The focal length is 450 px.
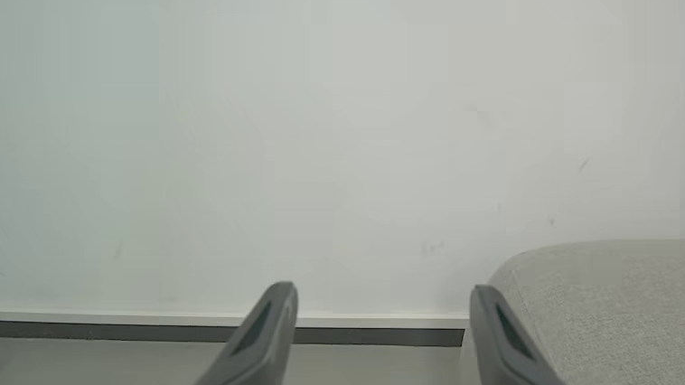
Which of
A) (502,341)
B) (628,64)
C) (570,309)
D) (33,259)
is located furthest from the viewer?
(33,259)

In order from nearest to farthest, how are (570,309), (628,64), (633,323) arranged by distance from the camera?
(633,323) < (570,309) < (628,64)

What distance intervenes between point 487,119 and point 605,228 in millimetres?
267

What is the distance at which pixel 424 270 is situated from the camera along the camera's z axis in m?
0.75

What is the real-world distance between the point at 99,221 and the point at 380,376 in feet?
1.80

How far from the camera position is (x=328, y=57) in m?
0.66

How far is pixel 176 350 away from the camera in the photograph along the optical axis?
83.6cm

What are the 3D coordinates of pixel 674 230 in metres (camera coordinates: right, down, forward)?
(0.533, 0.055, 0.656)

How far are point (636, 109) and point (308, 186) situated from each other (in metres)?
0.50

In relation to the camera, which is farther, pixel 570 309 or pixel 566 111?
pixel 566 111

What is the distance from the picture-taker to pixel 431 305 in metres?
0.77

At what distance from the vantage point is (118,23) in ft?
2.24

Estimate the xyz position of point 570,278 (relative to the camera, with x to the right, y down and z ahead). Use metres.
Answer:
(0.207, 0.076, 0.379)

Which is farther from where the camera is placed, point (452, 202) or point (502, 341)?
point (452, 202)

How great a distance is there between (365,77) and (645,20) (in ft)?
1.24

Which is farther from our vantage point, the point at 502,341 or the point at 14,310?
the point at 14,310

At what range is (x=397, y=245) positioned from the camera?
2.413 feet

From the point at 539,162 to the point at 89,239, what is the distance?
76.6cm

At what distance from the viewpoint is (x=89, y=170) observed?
76.5cm

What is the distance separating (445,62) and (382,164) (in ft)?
0.55

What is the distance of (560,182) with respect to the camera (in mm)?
661

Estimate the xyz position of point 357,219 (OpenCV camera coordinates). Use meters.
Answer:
(0.023, 0.043, 0.729)

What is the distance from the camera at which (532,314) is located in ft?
1.18
